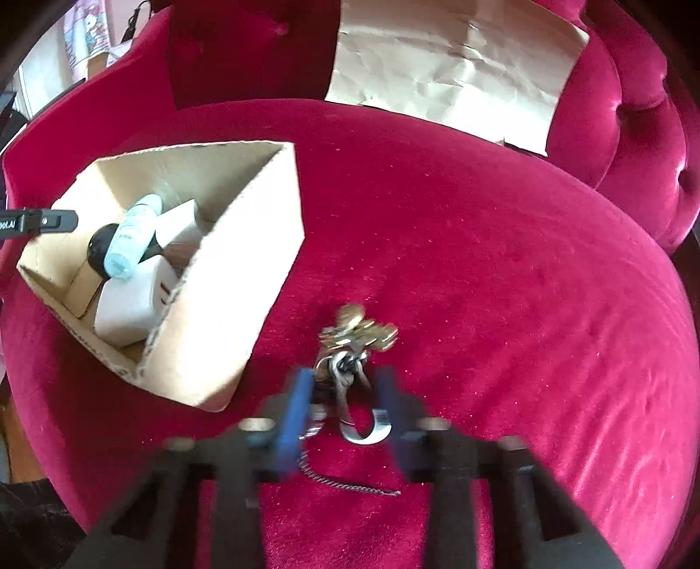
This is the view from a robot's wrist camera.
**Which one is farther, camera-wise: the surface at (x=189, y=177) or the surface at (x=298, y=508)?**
surface at (x=189, y=177)

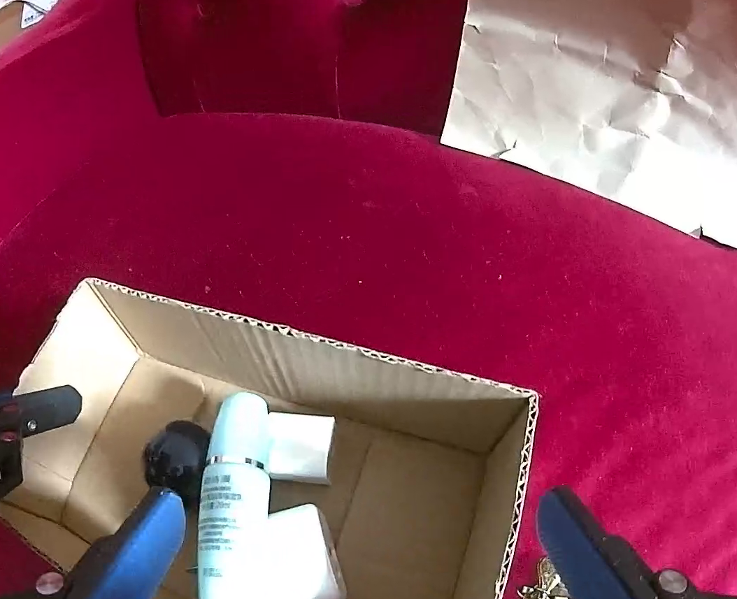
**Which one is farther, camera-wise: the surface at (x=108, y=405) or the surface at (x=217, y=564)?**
surface at (x=108, y=405)

